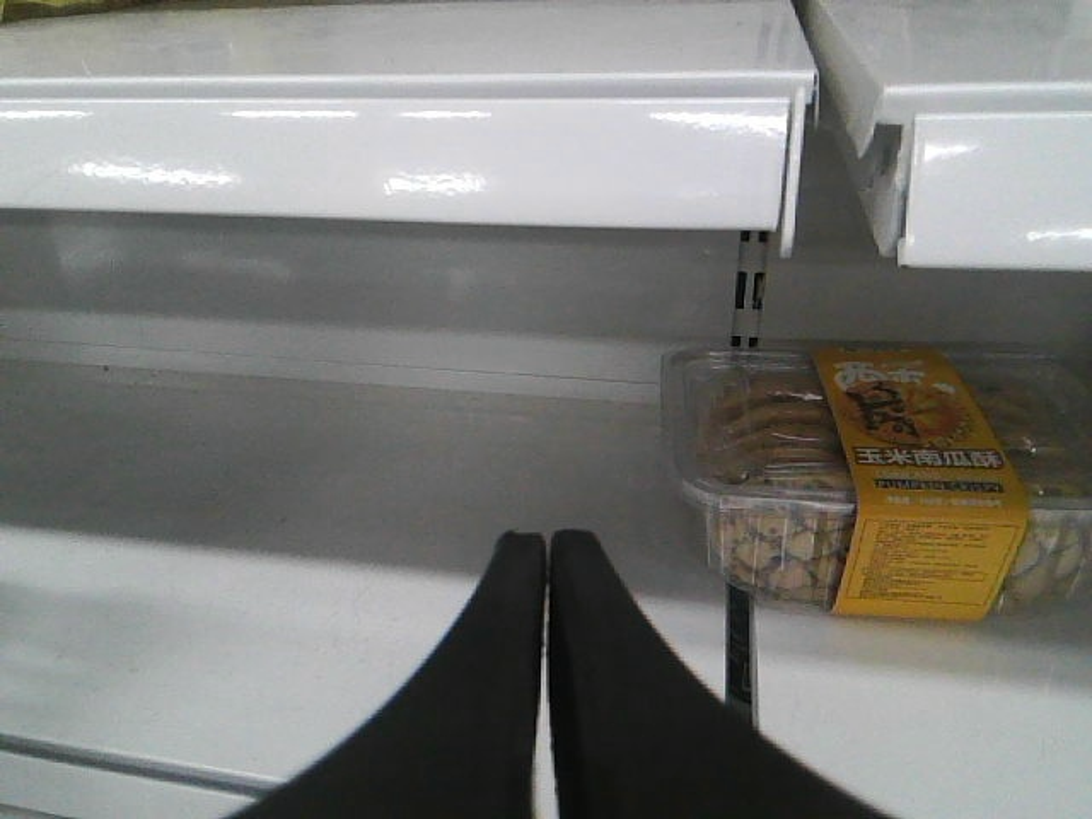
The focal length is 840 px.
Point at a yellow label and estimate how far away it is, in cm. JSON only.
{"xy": [942, 499], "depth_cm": 38.9}
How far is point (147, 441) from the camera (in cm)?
64.6
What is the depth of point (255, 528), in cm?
54.1
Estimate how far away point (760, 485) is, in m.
0.411
